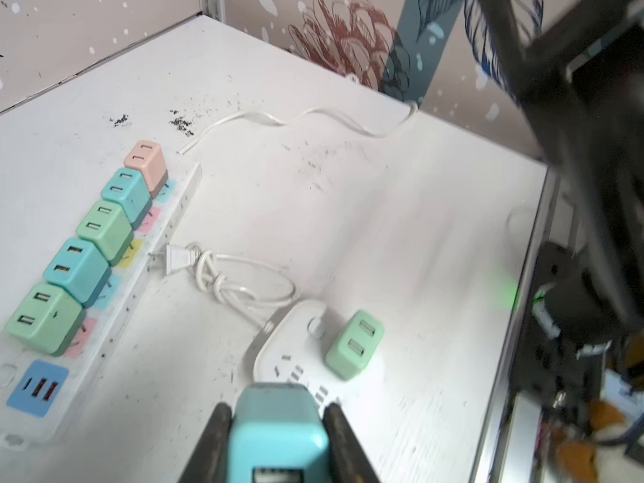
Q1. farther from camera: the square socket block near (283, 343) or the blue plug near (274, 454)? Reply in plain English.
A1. Of the square socket block near (283, 343) and the blue plug near (274, 454), the one sitting further away is the square socket block.

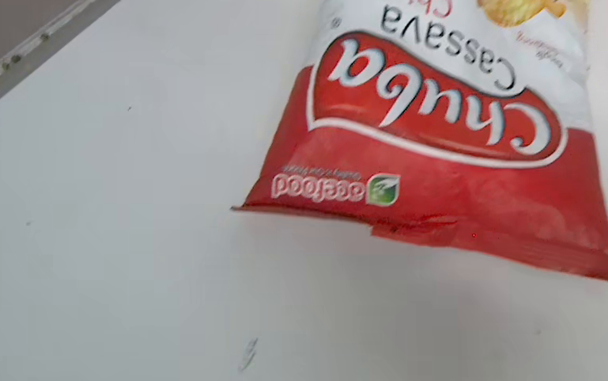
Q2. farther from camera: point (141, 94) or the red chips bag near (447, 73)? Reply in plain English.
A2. Of point (141, 94) and the red chips bag near (447, 73), the one sitting further away is point (141, 94).

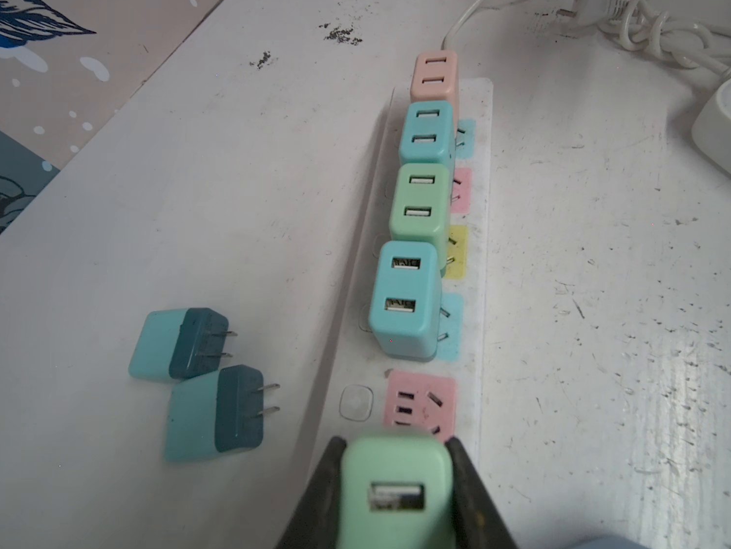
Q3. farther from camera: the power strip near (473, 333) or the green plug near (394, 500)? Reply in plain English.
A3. Of the power strip near (473, 333) and the green plug near (394, 500), the one sitting further away is the power strip.

